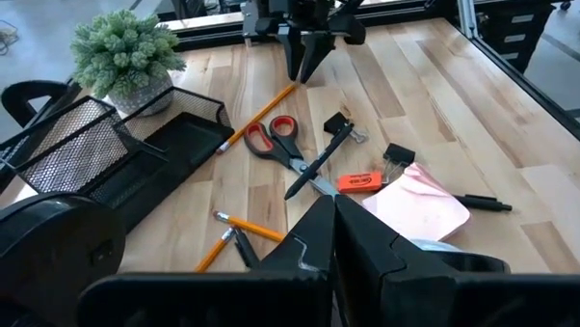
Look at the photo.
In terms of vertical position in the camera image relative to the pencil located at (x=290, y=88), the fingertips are further down.
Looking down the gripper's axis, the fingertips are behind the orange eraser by 8.6 inches.
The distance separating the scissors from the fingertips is 11.5 inches.
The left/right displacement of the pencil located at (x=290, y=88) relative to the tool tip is 1.7 inches left.
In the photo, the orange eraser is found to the right of the gripper.
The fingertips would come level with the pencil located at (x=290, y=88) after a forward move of 16.2 inches.
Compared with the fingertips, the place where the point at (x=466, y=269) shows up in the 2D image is lower.
